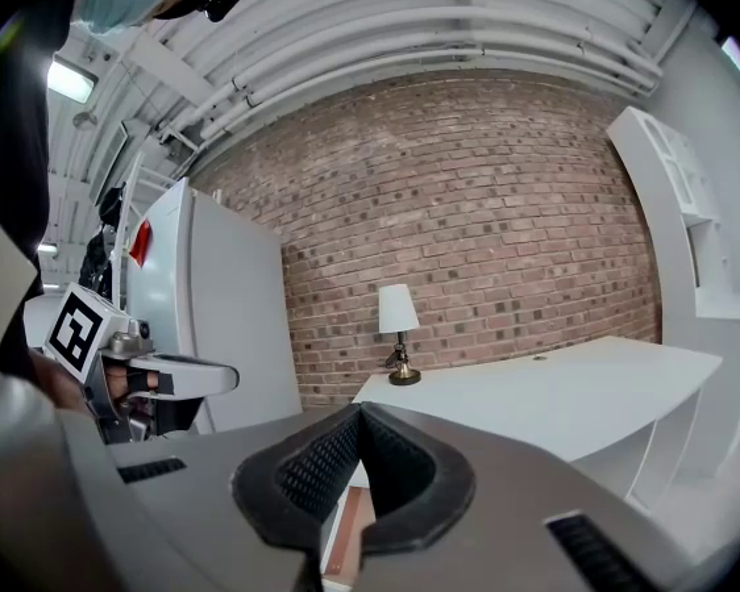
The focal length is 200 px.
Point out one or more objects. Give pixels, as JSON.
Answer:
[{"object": "drawer", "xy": [343, 540]}]

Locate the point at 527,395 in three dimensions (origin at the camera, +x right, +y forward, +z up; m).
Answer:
(0.462, 0.455, -0.283)

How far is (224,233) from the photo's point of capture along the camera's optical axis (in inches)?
24.06

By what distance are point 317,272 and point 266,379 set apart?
565mm

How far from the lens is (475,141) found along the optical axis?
85.0cm

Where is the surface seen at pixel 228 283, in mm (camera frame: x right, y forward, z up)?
(-503, 612, 48)

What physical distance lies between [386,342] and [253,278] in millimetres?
652

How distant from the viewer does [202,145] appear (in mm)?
1093

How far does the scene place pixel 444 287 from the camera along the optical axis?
863 millimetres

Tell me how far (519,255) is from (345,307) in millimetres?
859

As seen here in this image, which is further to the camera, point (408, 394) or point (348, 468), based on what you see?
point (408, 394)

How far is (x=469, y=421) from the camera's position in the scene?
419mm

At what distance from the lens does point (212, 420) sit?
43.0 cm

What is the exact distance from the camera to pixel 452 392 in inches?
23.55

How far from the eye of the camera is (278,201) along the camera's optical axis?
3.558 ft

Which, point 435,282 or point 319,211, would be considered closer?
point 435,282

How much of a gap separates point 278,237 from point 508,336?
1.22m
